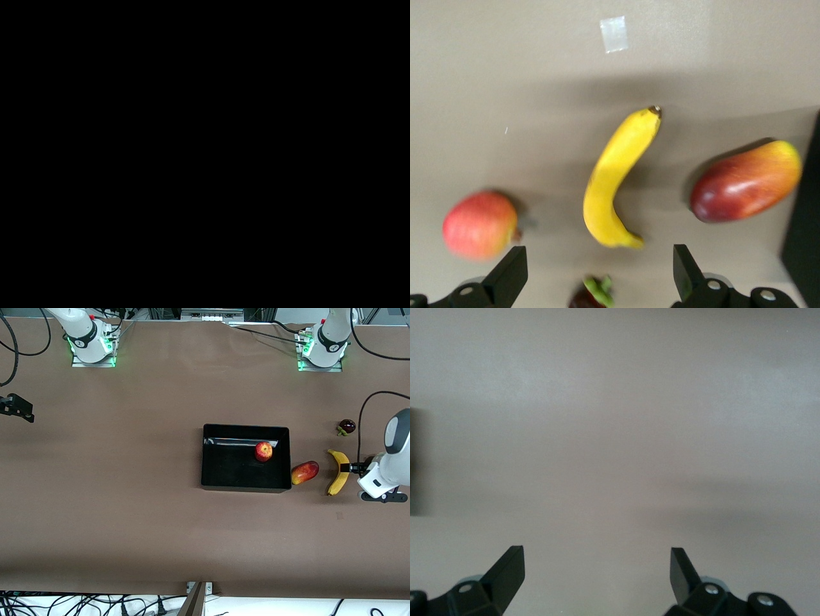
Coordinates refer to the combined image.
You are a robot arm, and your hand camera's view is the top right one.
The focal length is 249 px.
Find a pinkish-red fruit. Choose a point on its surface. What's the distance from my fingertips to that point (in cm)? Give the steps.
Where the fingertips would meet: pixel (601, 250), depth ≈ 16.4 cm
Pinkish-red fruit: pixel (480, 225), depth ≈ 27.2 cm
Forward = object depth - fingertip depth = 27.2 - 16.4 = 10.8 cm
Right of the fingertips ≈ -14.1 cm
Down from the fingertips ≈ 1.4 cm
Total distance = √(forward² + right² + down²) = √(10.8² + (-14.1)² + 1.4²) = 17.8 cm
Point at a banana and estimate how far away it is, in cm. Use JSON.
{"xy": [615, 183], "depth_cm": 26.9}
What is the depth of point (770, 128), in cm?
27.0
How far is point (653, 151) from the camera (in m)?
0.289
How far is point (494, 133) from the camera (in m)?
0.292
